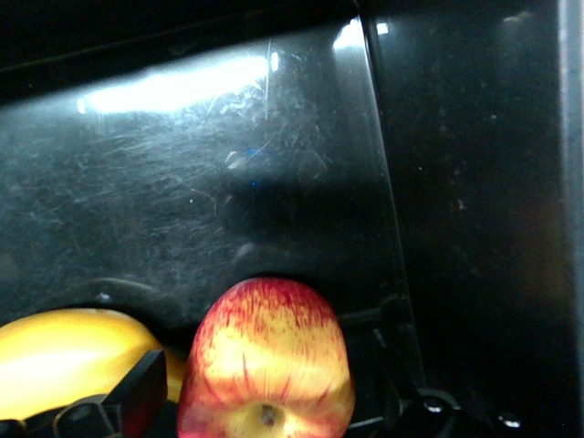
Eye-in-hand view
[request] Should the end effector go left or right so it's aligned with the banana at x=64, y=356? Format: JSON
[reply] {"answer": "left"}
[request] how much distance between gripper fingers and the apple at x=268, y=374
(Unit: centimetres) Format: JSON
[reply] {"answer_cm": 4.6}
